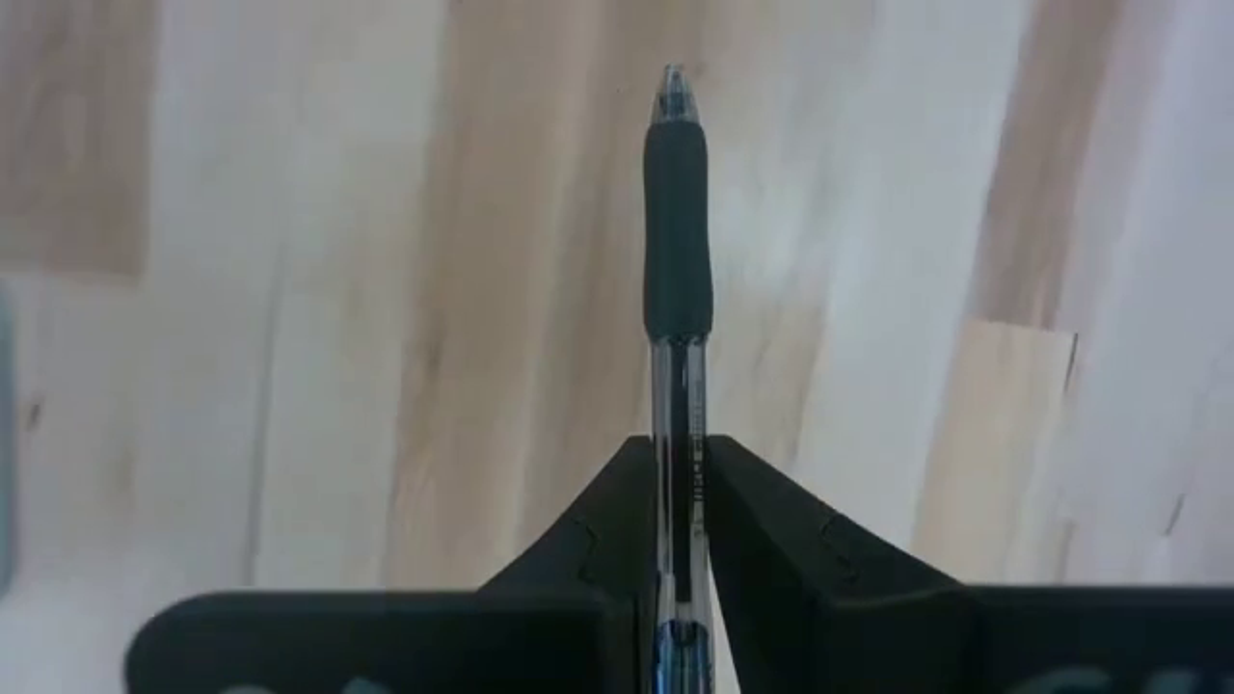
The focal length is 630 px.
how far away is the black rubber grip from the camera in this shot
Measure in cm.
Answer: approximately 9.8 centimeters
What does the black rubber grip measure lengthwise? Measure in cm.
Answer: approximately 3.4 centimeters
